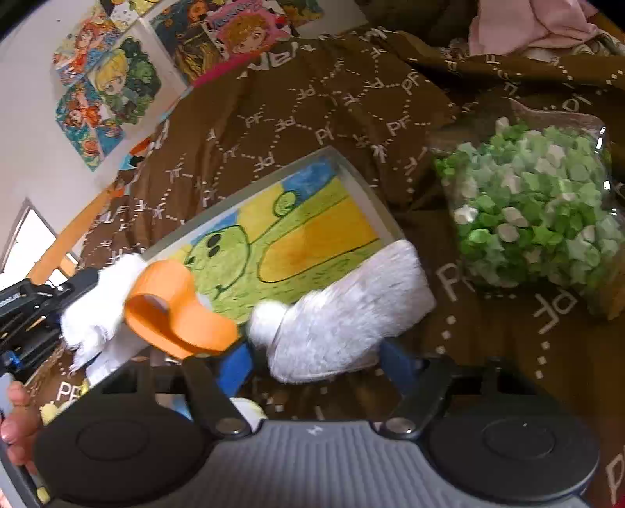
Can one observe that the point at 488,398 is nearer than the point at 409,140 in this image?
Yes

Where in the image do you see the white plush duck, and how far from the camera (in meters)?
(344,312), 0.143 meters

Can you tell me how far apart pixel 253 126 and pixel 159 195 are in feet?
0.678

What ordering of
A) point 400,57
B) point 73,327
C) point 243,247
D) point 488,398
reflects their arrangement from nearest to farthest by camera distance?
point 488,398 → point 73,327 → point 243,247 → point 400,57

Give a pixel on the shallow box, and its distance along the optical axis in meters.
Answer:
(363,192), 0.254 meters

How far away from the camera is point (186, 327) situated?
0.620 feet

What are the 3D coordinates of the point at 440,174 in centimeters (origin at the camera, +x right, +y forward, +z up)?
(9.0, 18.9, 7.1)

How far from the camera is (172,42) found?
0.668 m

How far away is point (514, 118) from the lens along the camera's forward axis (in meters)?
0.156

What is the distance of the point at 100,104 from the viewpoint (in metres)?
0.744

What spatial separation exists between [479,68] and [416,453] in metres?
0.387

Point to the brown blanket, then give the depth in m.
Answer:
[312, 98], 0.403 m

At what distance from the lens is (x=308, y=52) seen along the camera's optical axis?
1.404 feet

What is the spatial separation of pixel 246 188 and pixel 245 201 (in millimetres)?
19

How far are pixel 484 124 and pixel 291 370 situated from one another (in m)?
0.216

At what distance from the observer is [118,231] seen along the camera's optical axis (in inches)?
19.16

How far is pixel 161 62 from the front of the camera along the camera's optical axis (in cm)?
70.7

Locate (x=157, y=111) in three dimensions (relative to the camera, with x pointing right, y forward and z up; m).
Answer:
(-0.579, 0.820, 0.584)

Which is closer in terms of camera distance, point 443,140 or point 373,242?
point 443,140

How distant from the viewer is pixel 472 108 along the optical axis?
0.285m
